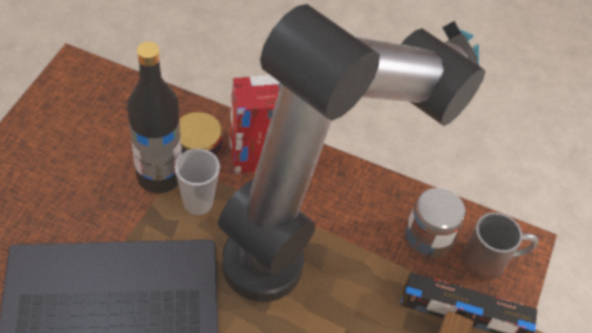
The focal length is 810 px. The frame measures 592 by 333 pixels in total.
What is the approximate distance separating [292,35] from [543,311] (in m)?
1.30

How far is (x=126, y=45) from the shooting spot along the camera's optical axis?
232.1 centimetres

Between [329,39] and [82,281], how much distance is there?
1.836ft

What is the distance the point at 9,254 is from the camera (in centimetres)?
120.8

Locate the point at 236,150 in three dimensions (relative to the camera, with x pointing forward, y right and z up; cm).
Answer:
(128.8, -9.6, 2.6)

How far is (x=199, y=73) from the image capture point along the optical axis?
7.489 ft

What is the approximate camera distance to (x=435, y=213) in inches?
47.84

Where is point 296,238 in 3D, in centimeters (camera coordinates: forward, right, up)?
(111.6, 0.0, -10.0)

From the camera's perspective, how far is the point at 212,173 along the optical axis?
1.26 meters

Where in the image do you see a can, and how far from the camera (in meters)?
(200, 132), 1.342 meters

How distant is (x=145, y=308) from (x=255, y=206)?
24.5cm

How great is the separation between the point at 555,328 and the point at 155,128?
3.909 ft

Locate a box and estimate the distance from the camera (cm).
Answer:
(469, 306), 119.3 cm

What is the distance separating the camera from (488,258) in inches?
47.97

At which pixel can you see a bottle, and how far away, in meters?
[154,124], 1.158 meters

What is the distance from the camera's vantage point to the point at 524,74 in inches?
93.85

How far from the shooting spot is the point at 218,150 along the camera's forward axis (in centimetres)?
135.3
